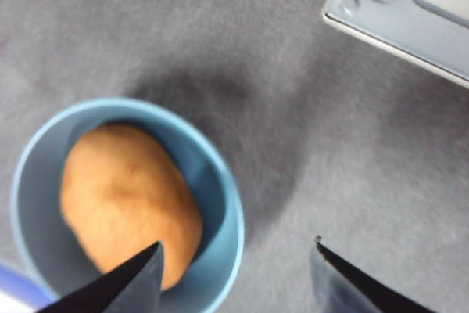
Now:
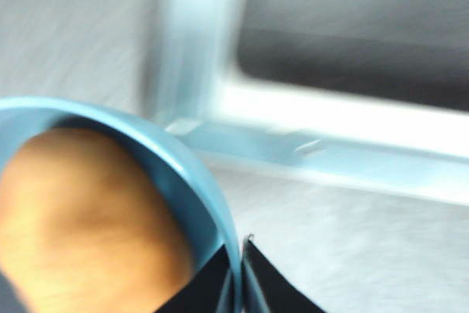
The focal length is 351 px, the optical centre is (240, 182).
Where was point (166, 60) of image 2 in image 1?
out of view
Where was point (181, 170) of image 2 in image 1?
moved
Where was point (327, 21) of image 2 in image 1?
out of view
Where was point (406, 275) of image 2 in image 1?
out of view
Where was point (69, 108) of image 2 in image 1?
moved
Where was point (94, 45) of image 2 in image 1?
out of view
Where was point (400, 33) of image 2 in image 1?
out of view
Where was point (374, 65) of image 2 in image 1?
out of view
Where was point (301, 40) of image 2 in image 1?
out of view
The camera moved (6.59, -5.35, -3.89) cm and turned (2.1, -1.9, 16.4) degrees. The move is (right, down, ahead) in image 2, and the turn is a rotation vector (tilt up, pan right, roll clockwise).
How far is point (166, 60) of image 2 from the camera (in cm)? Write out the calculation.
In image 1: out of view, so can't triangulate
Depth by eye ≈ 22.0 cm
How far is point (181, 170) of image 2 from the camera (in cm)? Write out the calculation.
In image 1: it moved, so can't triangulate
Depth by eye ≈ 9.7 cm
